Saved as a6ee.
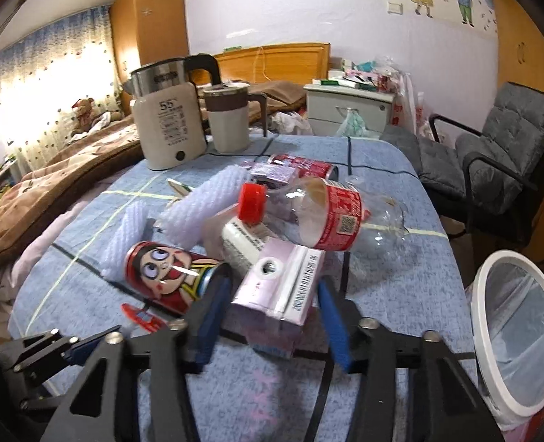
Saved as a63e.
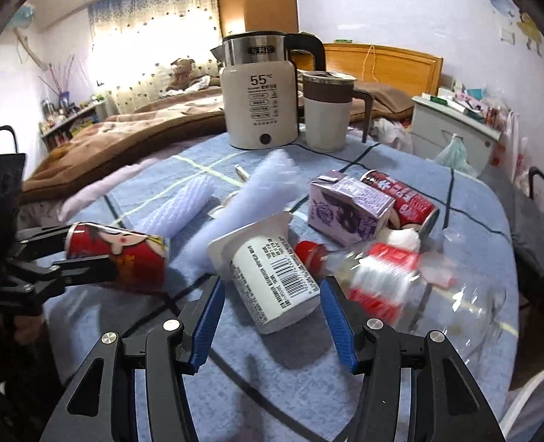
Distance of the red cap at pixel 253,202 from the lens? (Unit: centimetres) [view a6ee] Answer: 16 cm
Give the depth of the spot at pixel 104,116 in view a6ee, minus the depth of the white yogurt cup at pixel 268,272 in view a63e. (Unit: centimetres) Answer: 151 cm
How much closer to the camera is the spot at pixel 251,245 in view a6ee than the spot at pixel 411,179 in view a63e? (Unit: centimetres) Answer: 12 cm
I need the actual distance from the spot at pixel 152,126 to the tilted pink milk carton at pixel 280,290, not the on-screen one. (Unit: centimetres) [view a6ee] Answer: 40 cm
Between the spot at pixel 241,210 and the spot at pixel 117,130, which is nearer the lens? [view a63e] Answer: The spot at pixel 241,210
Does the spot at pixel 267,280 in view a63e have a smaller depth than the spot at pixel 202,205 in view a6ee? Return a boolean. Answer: True
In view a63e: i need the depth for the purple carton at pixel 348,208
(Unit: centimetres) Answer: 18 cm
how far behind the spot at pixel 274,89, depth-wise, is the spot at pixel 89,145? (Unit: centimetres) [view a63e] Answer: 26 cm
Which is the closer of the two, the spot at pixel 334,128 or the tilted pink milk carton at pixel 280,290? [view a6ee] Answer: The tilted pink milk carton at pixel 280,290
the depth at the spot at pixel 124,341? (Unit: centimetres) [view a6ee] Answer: 6 cm
